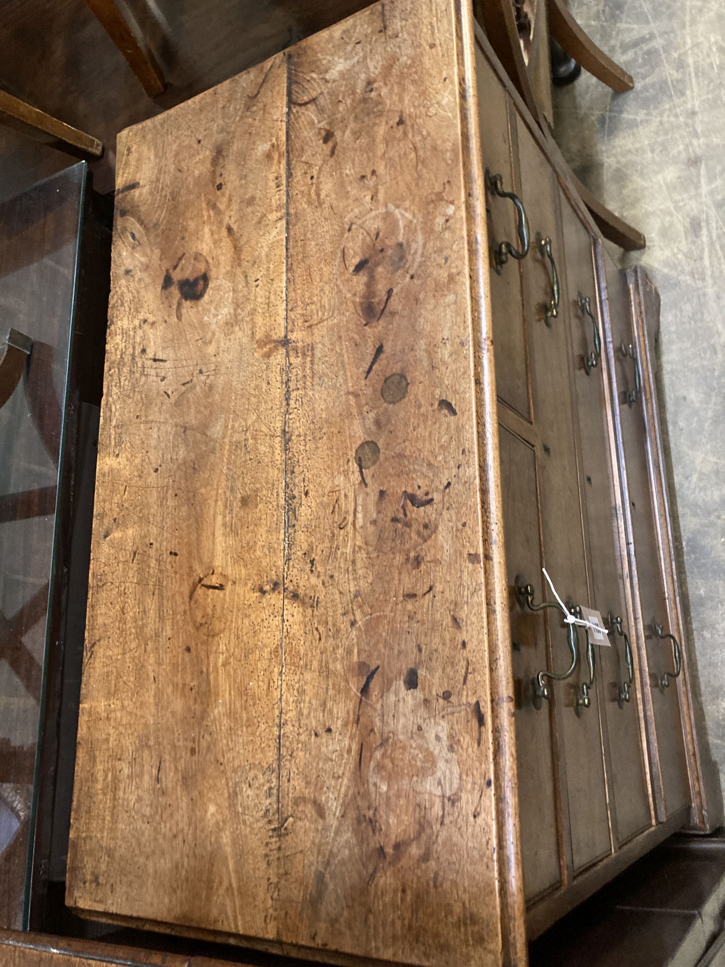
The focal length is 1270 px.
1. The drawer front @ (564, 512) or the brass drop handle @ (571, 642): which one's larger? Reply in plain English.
the drawer front
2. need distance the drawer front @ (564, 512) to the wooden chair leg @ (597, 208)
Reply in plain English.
It's about 65 cm.
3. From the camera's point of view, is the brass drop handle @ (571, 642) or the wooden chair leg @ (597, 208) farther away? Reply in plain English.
The wooden chair leg is further.
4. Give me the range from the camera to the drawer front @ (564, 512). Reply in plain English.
The camera is 134 cm from the drawer front @ (564, 512).
